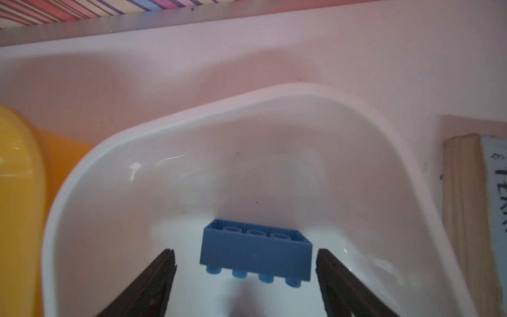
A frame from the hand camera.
What planar move lines the claw up with the white tub at pixel (286, 155), no forward motion (centimeters)? A rough figure will do. Number only. Positive means right and down.

(+3, -3)

How far away along the pointing direction is the white tub at pixel (286, 155) from the gripper fingertips (centimeters)? A rough figure will do. Number only.

6

Is the blue lego at pixel (268, 251) within 3.4 cm of the gripper's line of approach? True or false?

true

